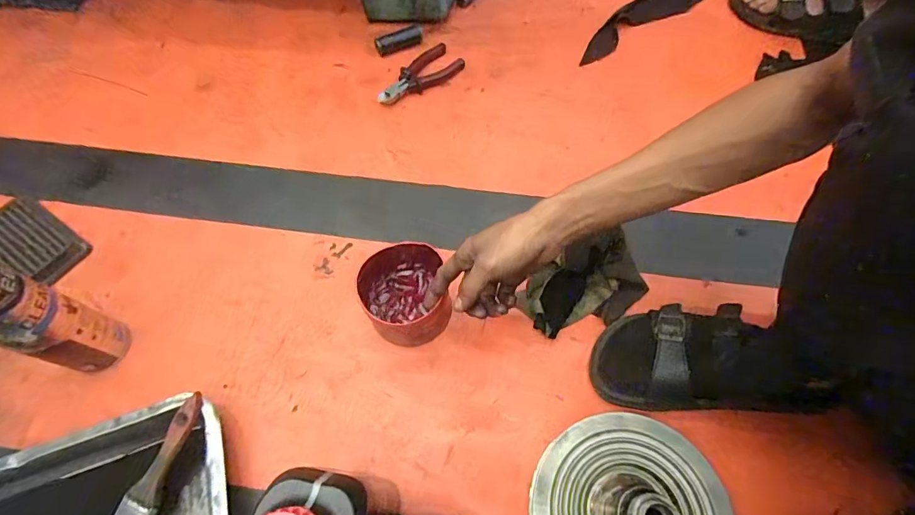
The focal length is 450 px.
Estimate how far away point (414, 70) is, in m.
0.702
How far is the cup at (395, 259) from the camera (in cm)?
51.5
